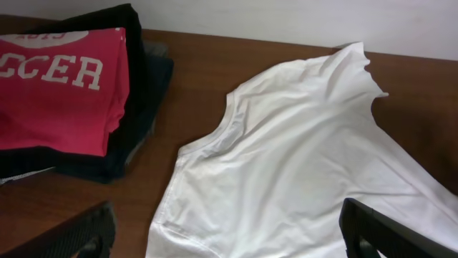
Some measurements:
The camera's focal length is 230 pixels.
quick one: gripper goes right, does it move toward the T-shirt seen at column 64, row 69? True or false?

false

Which direction must the white cloth seen at column 298, row 153 be moved, horizontally, to be centred in the photograph?

left

Moving forward 60 centimetres, would the gripper's fingertips go farther than the T-shirt seen at column 64, row 69? True or false?

true

which way does the T-shirt seen at column 64, row 69 move in the image to get to the white cloth seen at column 298, row 153, up or down?

down

